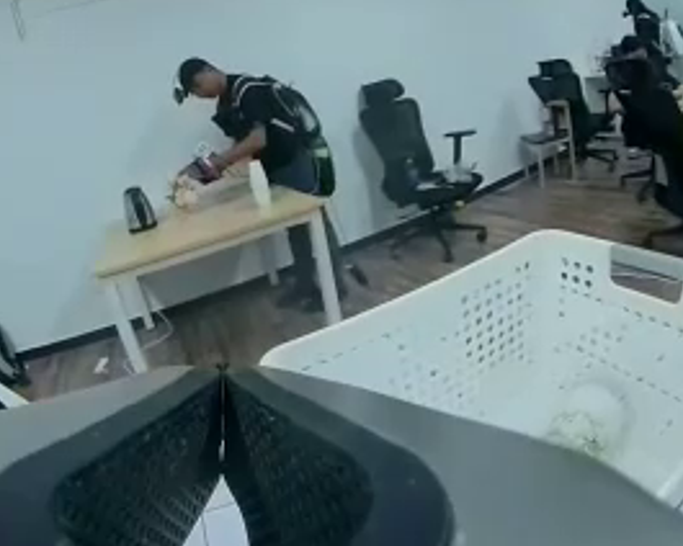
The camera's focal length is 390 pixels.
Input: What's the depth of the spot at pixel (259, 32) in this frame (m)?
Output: 2.138
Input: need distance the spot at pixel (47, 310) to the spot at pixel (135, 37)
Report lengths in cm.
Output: 184.6
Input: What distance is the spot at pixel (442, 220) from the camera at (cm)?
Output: 297.3
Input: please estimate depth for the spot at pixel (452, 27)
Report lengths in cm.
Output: 285.0
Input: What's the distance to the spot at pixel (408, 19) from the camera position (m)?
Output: 2.638
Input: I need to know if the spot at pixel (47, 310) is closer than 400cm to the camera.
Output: yes
